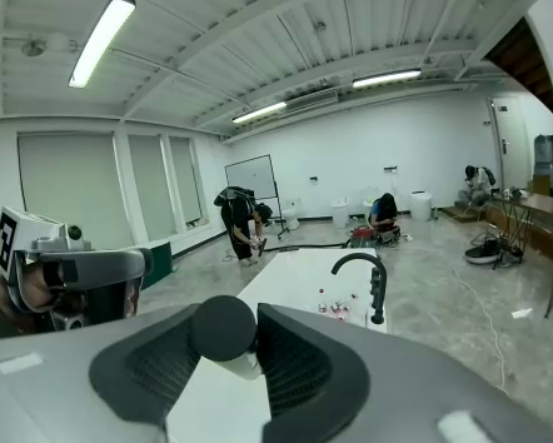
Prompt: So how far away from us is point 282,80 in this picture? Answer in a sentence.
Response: Looking through the camera, point 282,80 is about 291.6 centimetres away.

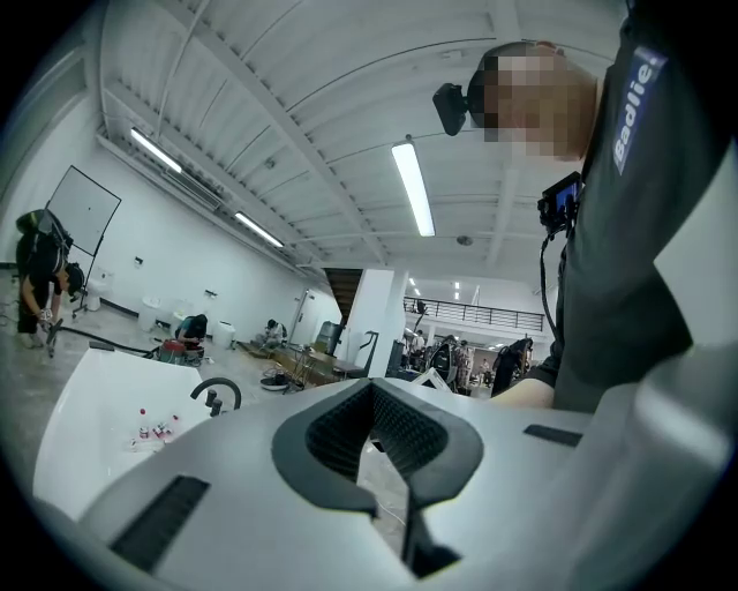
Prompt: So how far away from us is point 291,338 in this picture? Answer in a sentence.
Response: Looking through the camera, point 291,338 is about 481.9 centimetres away.

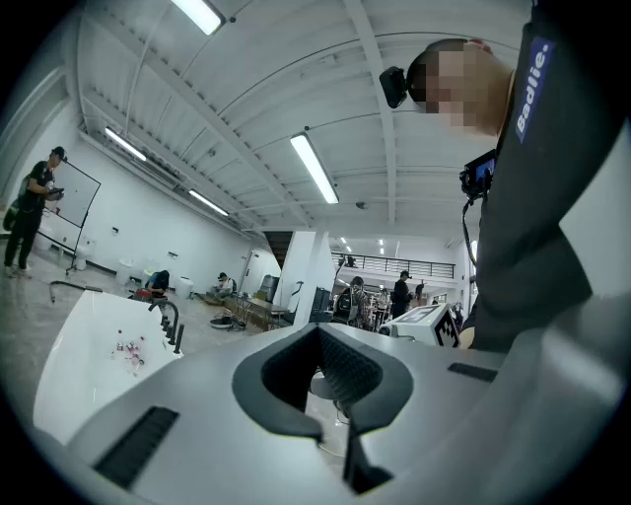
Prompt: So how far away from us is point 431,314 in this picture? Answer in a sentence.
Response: Looking through the camera, point 431,314 is about 16.5 centimetres away.

